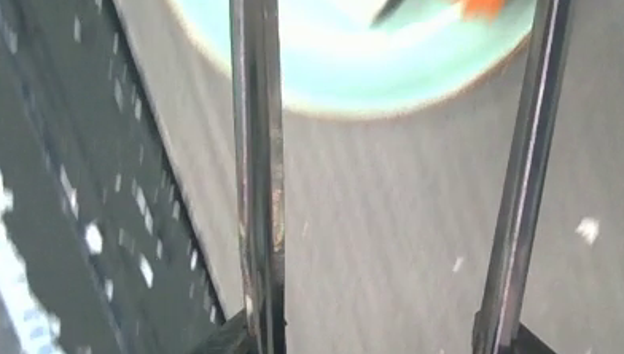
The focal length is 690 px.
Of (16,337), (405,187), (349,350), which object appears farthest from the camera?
(16,337)

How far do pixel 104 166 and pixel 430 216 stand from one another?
0.173 m

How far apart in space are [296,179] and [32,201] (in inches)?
5.97

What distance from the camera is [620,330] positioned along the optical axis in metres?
0.306

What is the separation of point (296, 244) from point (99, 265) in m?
0.115

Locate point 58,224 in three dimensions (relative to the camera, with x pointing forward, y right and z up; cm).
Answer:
(39.0, -13.6, -2.6)

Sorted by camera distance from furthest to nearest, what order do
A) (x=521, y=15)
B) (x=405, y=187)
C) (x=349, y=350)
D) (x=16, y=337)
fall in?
1. (x=16, y=337)
2. (x=349, y=350)
3. (x=405, y=187)
4. (x=521, y=15)

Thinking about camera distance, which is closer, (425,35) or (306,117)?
(425,35)

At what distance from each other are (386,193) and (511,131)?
6.6 cm

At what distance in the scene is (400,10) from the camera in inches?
11.66

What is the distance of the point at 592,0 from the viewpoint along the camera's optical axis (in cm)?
28.4

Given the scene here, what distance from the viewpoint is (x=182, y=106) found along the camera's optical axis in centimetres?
35.5

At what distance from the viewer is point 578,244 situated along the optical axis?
306mm

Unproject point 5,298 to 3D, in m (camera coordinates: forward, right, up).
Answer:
(0.411, -0.174, -0.071)

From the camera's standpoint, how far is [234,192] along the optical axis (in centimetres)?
35.5

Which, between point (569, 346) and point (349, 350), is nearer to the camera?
point (569, 346)

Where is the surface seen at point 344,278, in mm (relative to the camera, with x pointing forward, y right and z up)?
(346, 17, -51)

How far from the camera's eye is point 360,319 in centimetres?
34.8

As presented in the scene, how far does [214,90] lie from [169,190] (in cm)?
5.9

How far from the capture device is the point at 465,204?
31.9 cm

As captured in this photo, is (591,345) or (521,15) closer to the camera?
(521,15)

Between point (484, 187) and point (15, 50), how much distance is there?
0.248m

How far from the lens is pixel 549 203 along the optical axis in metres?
0.306
